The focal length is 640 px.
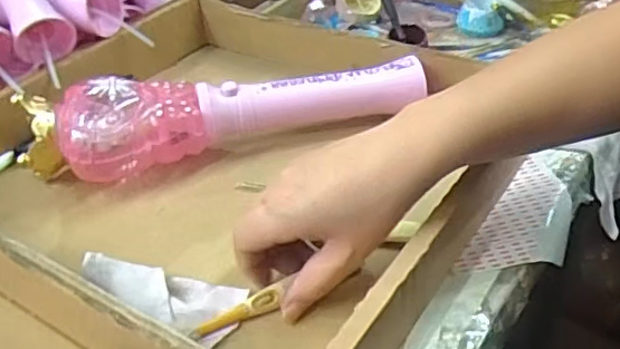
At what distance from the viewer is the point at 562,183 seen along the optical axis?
1.576ft

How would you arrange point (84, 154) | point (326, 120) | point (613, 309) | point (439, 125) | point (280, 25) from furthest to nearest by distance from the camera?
point (613, 309)
point (280, 25)
point (326, 120)
point (84, 154)
point (439, 125)

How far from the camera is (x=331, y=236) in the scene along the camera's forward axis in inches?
14.02

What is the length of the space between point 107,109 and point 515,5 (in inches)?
16.47

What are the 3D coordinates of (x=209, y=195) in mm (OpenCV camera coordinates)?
(-74, 16, 474)

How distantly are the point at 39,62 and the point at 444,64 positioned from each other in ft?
1.14

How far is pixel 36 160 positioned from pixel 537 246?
35.1cm

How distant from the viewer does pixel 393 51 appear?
561 millimetres

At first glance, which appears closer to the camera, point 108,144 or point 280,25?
point 108,144

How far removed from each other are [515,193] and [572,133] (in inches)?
3.54

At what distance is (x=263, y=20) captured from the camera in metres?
0.63

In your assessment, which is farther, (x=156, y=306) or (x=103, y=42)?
(x=103, y=42)

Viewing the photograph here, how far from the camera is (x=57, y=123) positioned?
1.540ft

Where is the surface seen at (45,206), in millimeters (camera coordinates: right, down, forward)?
(-196, 24, 479)

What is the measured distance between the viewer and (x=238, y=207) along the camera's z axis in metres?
0.46

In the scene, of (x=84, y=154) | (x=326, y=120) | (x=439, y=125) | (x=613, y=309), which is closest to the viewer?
(x=439, y=125)

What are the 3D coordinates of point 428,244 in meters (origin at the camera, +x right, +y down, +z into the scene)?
(0.065, 0.039, 0.353)

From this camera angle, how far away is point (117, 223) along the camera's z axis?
1.513 ft

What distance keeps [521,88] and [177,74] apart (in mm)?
377

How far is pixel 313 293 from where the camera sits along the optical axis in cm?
37.1

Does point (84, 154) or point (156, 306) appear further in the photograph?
point (84, 154)

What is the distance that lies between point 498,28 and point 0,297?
1.682 feet

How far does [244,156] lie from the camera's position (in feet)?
1.68
